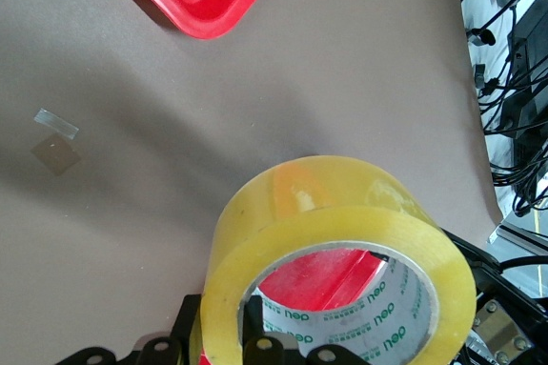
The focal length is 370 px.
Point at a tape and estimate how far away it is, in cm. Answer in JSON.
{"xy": [314, 205], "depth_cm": 11.7}
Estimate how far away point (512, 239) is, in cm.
109.8
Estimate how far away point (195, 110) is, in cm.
34.2
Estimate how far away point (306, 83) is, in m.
0.401
